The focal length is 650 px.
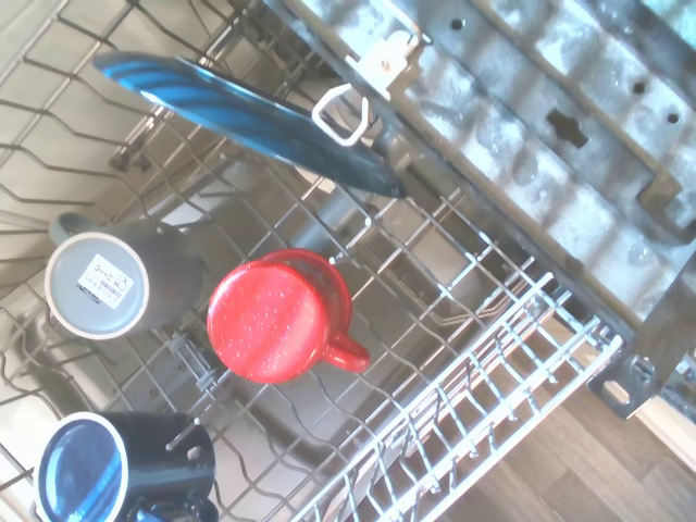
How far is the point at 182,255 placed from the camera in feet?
1.668

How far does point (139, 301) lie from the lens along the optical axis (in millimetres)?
448

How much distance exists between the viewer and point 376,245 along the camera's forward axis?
1.684ft

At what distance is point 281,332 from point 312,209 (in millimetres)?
141

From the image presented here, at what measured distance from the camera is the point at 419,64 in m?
0.293

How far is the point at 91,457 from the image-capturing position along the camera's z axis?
1.481 feet

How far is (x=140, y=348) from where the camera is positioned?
1.858 feet

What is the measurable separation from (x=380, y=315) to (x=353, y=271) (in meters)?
0.041

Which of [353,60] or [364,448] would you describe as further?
[364,448]

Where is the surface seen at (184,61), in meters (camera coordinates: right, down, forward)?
(-0.095, -0.112, 0.361)

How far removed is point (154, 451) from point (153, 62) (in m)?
0.267

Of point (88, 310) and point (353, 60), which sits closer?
point (353, 60)

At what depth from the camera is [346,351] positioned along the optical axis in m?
0.428

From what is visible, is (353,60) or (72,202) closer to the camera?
(353,60)

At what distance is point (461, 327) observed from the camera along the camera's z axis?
1.669 feet

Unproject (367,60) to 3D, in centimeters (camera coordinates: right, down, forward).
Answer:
(0.4, -9.2, 29.6)

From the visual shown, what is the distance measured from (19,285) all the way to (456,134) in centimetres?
44.9

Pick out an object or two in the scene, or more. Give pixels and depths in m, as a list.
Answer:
- red mug cup [281,315]: 0.412 m
